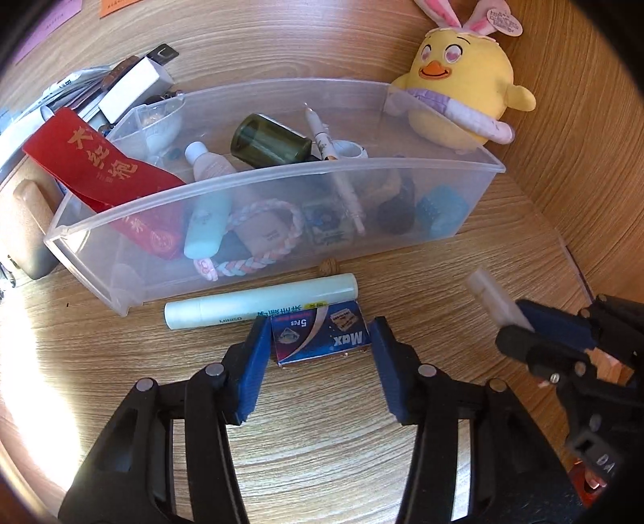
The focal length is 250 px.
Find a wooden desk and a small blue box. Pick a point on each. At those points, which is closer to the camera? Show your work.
Wooden desk: at (322, 443), depth ≈ 9.3 cm
Small blue box: at (319, 336), depth ≈ 11.9 cm
Compare the depths: 9.3 < 11.9
Closer to the camera: wooden desk
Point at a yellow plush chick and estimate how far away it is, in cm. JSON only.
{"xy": [462, 96], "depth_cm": 18.8}
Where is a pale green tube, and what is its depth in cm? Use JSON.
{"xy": [262, 300], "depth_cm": 12.3}
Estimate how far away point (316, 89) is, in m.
0.190
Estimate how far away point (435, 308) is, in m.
0.140
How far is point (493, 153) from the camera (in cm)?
28.2
